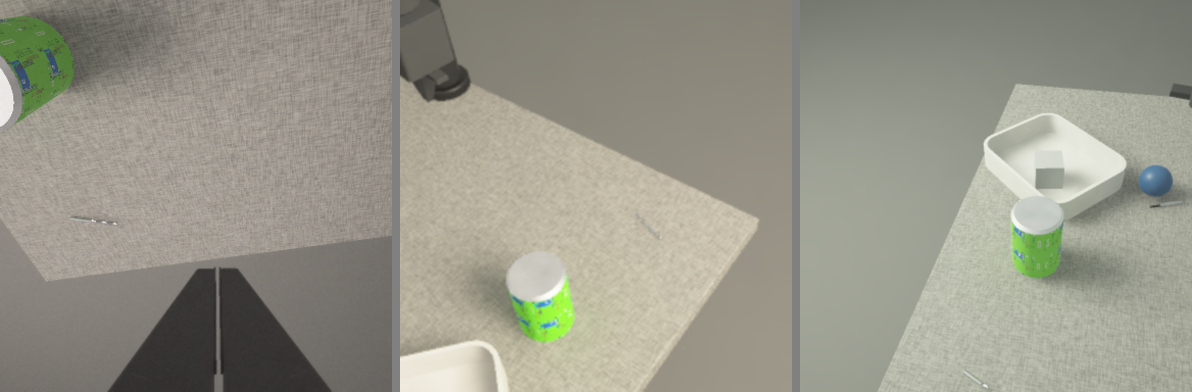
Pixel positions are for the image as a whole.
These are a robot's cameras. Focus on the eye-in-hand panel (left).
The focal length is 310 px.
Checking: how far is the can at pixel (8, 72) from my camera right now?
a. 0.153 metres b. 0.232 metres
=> b
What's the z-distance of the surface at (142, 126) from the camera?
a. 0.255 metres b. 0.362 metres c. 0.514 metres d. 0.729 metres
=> b
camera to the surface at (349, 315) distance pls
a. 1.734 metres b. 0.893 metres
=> a
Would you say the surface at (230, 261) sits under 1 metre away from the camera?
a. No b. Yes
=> a
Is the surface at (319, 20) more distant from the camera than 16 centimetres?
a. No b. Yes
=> b
